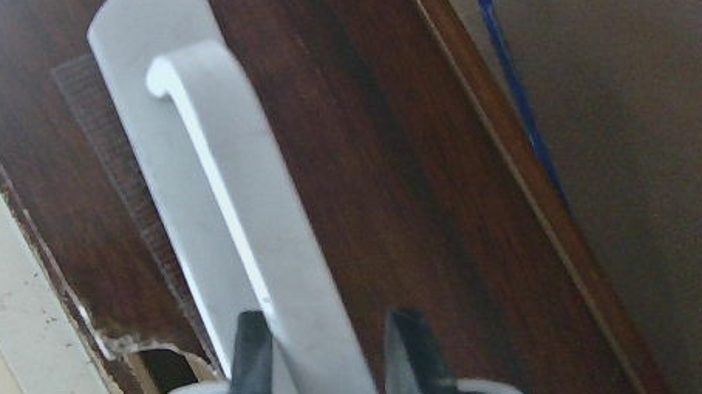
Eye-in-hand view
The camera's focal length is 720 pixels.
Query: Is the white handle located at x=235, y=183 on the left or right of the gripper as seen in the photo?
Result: left
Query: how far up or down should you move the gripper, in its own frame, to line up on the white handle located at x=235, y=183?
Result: up by 3.8cm
